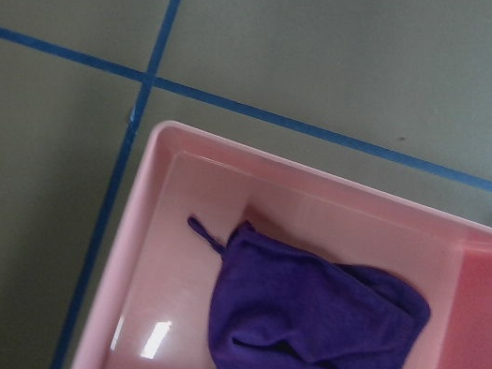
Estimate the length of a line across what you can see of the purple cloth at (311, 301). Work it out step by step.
Real size ≈ 20.4 cm
Edges: (212, 301), (424, 301)
Size in pixels = 424 - 212 = 212 px
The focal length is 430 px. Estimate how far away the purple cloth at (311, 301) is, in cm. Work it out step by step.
Depth = focal length * real size / size in pixels = 430 * 20.4 / 212 = 41.4 cm
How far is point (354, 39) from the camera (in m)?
0.45
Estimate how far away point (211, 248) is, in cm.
41.6
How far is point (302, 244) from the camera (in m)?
0.42
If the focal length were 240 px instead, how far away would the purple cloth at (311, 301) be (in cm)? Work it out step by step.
Depth = focal length * real size / size in pixels = 240 * 20.4 / 212 = 23.1 cm
